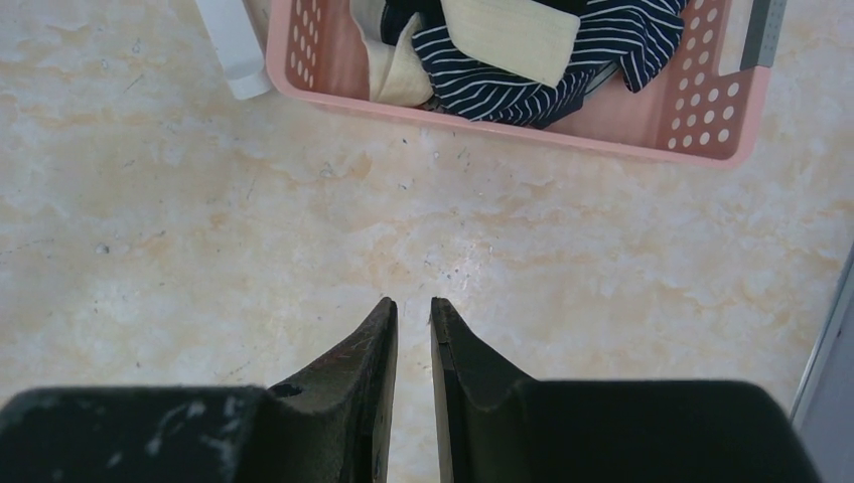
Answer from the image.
From the camera, how far is the pink basket at pixel 505,123? A rough figure will do.
26 centimetres

Within 3.9 centimetres, is the end effector aimed at the pink basket at pixel 505,123?
no

